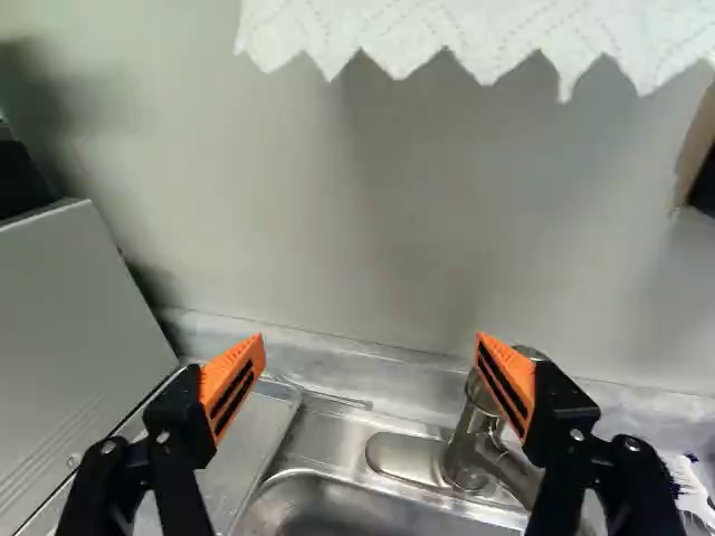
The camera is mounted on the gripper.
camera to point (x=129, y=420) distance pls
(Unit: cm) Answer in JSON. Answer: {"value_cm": 38.1}
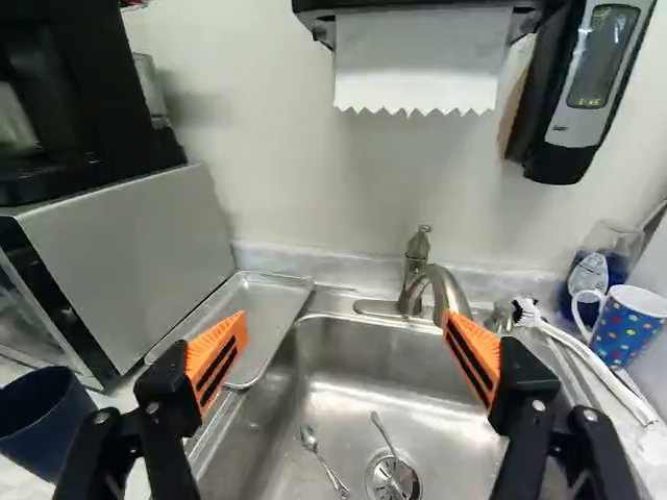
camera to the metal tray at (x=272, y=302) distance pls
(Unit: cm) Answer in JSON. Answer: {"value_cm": 62.2}
